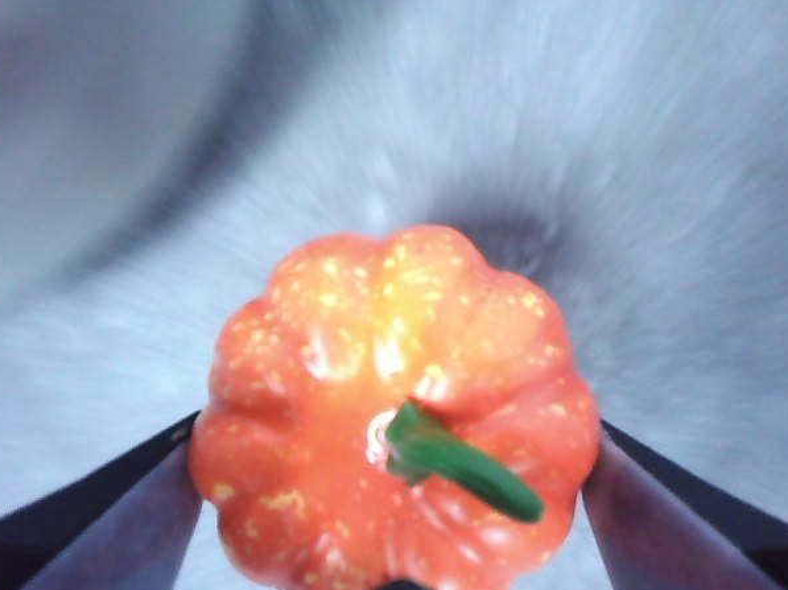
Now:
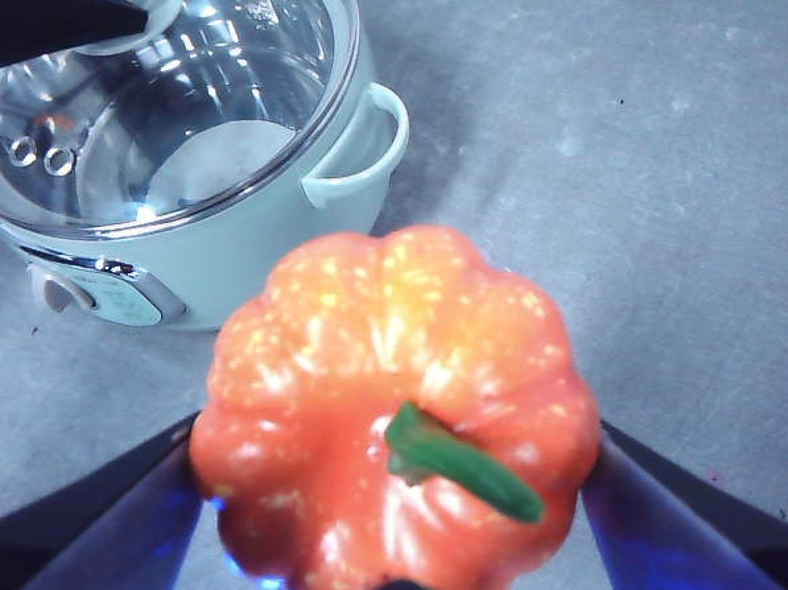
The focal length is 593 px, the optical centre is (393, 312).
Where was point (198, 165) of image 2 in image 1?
out of view
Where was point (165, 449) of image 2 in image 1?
on the gripper
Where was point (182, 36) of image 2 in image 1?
out of view
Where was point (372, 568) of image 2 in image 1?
moved
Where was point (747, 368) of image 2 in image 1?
out of view
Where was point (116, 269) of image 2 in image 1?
out of view
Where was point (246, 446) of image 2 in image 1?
moved
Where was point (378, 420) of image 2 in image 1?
moved
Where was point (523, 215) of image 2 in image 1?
[597, 26]
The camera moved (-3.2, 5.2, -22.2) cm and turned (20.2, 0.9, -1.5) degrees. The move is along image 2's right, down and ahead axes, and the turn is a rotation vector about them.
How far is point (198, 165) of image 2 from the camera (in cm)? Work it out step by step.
In image 1: out of view, so can't triangulate
Estimated depth ≈ 44.6 cm
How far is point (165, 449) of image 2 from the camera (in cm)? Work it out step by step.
In image 1: it moves with the camera, so can't triangulate
Estimated depth ≈ 9.4 cm
